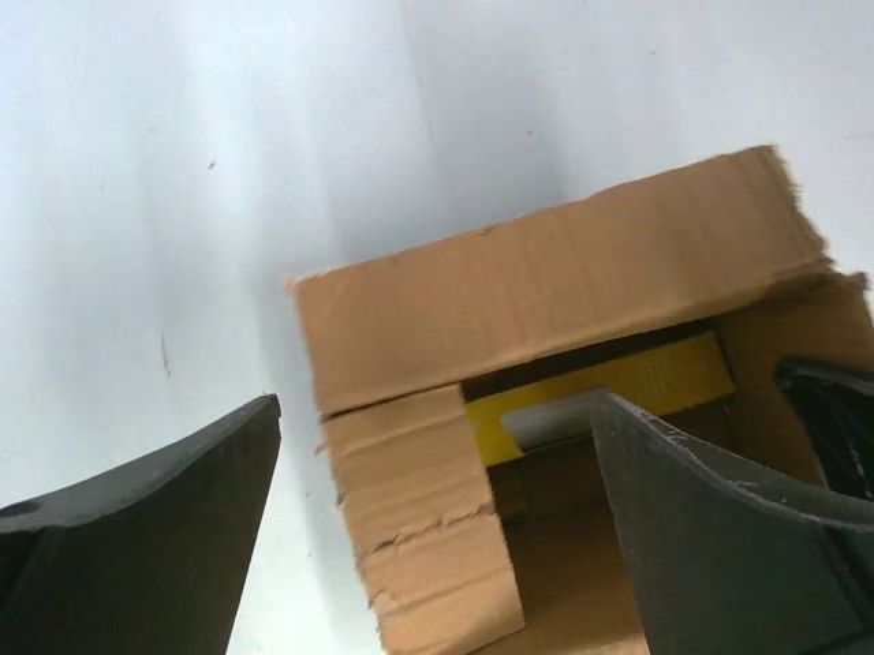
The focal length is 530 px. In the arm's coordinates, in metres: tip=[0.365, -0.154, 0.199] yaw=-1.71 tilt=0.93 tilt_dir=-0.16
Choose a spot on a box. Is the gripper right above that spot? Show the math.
Box: pixel (678, 253)
Where the gripper would land: (427, 392)
Gap right in the image: about 0.094 m
Gap up in the image: about 0.051 m
Image right, in the arm's axes = (cos(yaw), sin(yaw)) = (cos(-1.71), sin(-1.71)) = (-0.139, -0.990)
Image up, in the arm's axes = (-sin(yaw), cos(yaw)) = (0.990, -0.139)
Move = gap right * image right + gap up * image up = 0.094 * (-0.139, -0.990) + 0.051 * (0.990, -0.139) = (0.037, -0.100) m
Goal = tip + move = (0.365, -0.154) + (0.037, -0.100) = (0.402, -0.254) m
Distance to move = sqrt(0.037^2 + (-0.100)^2) = 0.107 m
Lined up (within 0.02 m)? 0.107 >= 0.02, so no
